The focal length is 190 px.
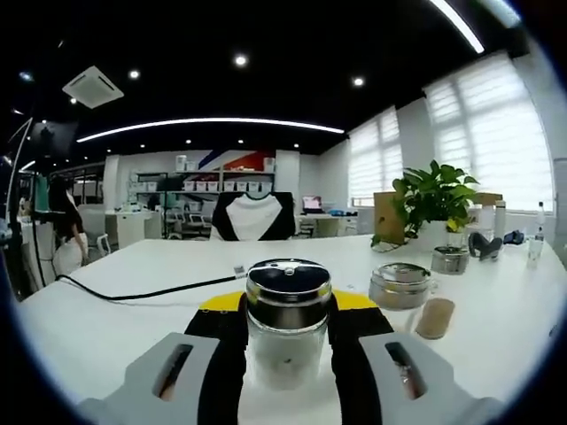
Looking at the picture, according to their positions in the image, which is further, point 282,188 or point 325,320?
point 282,188

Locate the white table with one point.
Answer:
(134, 322)

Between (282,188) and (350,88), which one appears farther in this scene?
(282,188)

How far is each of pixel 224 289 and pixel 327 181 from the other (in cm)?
497.3

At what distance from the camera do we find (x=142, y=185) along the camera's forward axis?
3.72m

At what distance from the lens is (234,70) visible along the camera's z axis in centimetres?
210.2

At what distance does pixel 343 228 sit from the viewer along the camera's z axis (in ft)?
8.59

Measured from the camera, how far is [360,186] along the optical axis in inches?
141.87

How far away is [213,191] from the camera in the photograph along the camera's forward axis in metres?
4.49

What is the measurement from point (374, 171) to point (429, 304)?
340.4 cm

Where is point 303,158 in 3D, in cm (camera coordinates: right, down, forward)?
(40.7, -150.1, 525.8)

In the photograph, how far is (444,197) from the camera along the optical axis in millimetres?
503

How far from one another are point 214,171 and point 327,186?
3.08 m

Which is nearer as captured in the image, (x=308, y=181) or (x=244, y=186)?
(x=244, y=186)

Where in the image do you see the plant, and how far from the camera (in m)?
(434,197), 0.526 m

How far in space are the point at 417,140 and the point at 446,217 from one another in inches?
89.37

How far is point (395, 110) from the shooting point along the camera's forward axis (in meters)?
2.42

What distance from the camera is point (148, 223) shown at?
279.3 cm

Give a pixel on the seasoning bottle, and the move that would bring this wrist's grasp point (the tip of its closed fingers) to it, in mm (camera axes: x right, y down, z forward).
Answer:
[287,320], offset (2, 4, -43)

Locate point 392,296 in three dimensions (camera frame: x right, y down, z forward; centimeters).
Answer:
(7.6, 6.3, 11.2)
